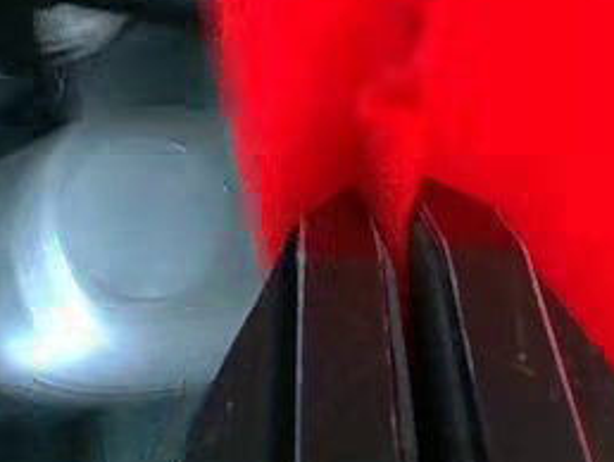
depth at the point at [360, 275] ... 7.3 centimeters.
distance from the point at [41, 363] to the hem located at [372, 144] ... 22.7 centimeters.
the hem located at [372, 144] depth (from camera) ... 8.6 centimeters.
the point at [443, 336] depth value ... 6.9 centimeters.
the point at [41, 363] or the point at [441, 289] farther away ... The point at [41, 363].
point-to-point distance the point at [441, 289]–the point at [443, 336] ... 0.5 centimeters.
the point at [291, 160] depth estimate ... 9.0 centimeters.
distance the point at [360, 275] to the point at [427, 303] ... 0.6 centimeters.
